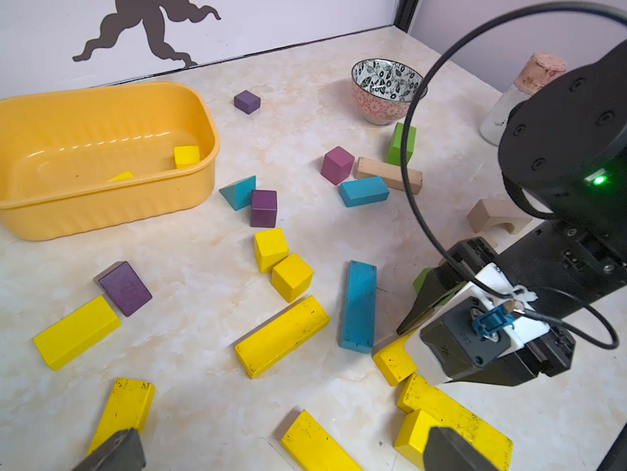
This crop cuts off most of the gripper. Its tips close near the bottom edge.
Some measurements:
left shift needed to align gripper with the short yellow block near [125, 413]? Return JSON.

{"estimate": true}

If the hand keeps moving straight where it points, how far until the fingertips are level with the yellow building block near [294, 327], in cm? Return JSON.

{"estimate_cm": 17.7}

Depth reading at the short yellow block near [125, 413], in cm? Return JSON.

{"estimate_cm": 24.2}

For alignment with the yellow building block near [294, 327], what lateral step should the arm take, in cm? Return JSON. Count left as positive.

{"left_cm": -1.3}

